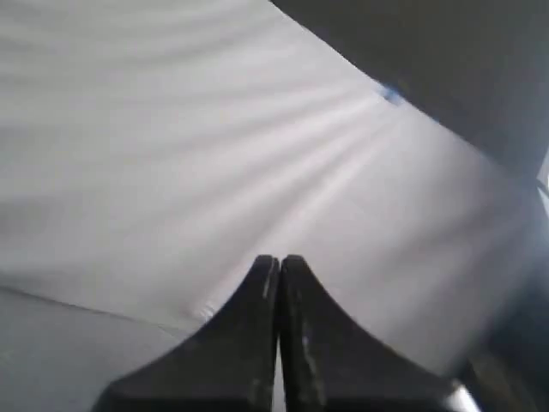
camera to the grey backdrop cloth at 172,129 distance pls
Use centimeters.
53.2 centimeters, roughly.

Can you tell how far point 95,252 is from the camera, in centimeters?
Roughly 46.9 centimeters from the viewpoint.

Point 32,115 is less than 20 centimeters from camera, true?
No.

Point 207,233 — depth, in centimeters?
51.2 centimeters from the camera.

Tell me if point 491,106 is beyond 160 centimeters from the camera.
No.

